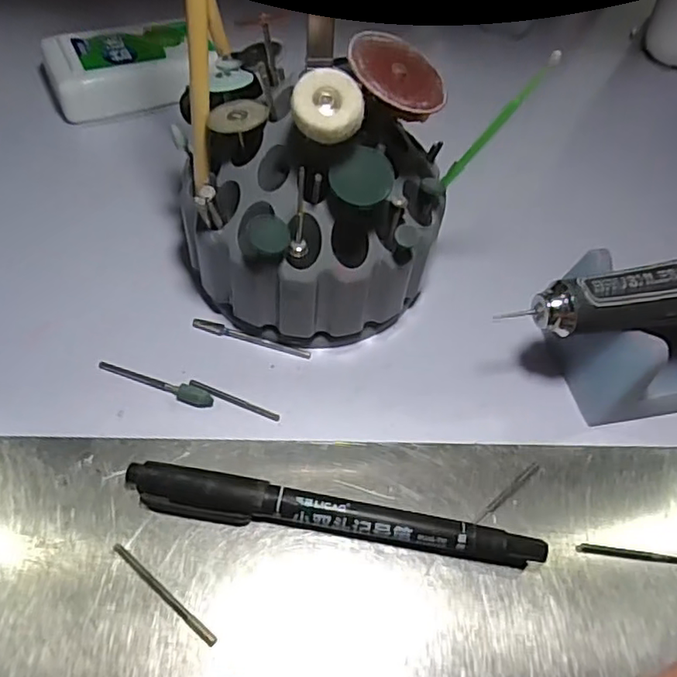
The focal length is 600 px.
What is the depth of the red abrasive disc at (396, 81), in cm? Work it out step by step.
Edge pixels: (351, 38), (441, 108)
Real size across the line of sight ~ 3.6 cm
Size in pixels = sqrt((441 - 351)**2 + (108 - 38)**2) = 114 px
Depth = focal length * real size / size in pixels = 600 * 3.6 / 114 = 18.9 cm
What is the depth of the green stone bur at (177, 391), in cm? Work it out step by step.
Edge pixels: (98, 365), (213, 403)
Real size across the line of sight ~ 4.6 cm
Size in pixels = sqrt((213 - 98)**2 + (403 - 365)**2) = 121 px
Depth = focal length * real size / size in pixels = 600 * 4.6 / 121 = 22.8 cm
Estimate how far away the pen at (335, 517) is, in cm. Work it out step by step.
Edge pixels: (126, 483), (547, 551)
Real size across the line of sight ~ 14.0 cm
Size in pixels = sqrt((547 - 126)**2 + (551 - 483)**2) = 426 px
Depth = focal length * real size / size in pixels = 600 * 14.0 / 426 = 19.7 cm
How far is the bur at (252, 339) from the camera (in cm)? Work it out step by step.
Edge pixels: (192, 322), (311, 355)
Real size across the line of sight ~ 5.0 cm
Size in pixels = sqrt((311 - 192)**2 + (355 - 322)**2) = 123 px
Depth = focal length * real size / size in pixels = 600 * 5.0 / 123 = 24.4 cm
